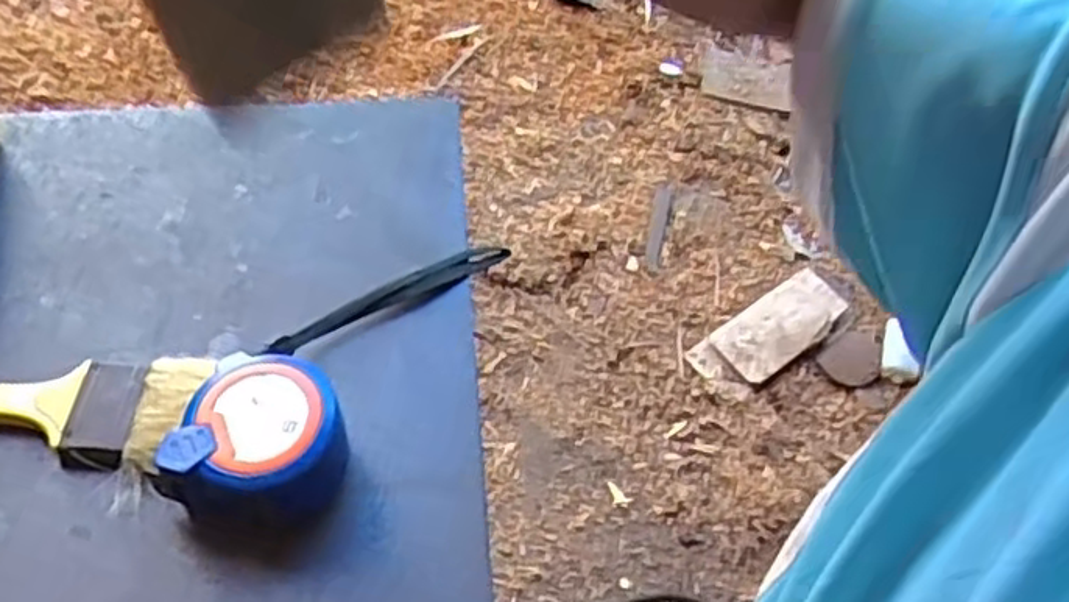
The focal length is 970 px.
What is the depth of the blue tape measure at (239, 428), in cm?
39.0
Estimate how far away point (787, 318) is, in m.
1.33
